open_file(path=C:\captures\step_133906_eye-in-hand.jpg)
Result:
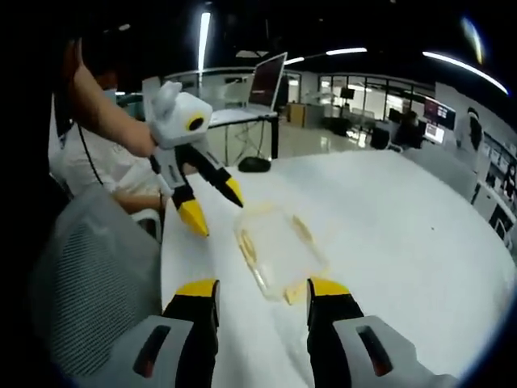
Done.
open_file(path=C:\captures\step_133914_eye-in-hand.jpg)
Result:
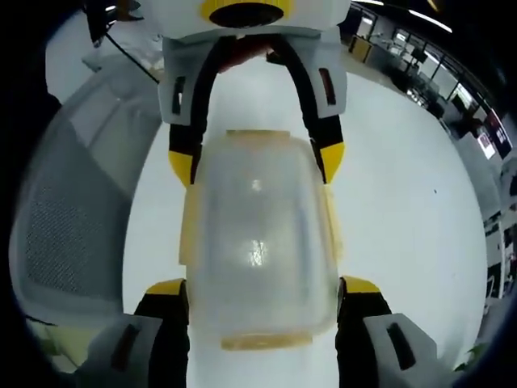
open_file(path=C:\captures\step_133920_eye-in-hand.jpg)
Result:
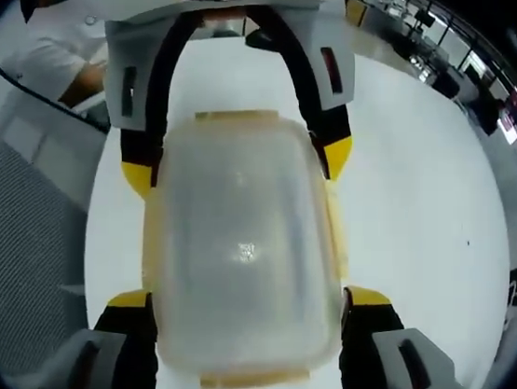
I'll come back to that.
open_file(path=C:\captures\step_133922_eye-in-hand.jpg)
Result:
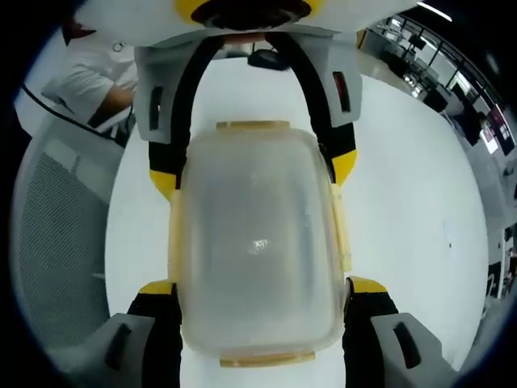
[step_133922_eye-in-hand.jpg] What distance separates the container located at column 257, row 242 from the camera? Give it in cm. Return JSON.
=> {"value_cm": 15.3}
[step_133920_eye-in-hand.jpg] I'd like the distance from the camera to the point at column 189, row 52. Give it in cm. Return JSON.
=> {"value_cm": 29.1}
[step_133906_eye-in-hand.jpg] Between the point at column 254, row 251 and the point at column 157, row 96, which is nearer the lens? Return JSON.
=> {"value": "point at column 157, row 96"}
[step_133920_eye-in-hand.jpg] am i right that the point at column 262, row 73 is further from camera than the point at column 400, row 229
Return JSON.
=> {"value": true}
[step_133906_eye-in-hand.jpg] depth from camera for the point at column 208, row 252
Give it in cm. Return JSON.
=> {"value_cm": 26.5}
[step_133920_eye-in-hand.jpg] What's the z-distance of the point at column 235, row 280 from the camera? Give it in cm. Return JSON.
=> {"value_cm": 13.9}
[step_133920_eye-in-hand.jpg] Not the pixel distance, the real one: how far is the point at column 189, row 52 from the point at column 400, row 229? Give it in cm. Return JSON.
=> {"value_cm": 44.7}
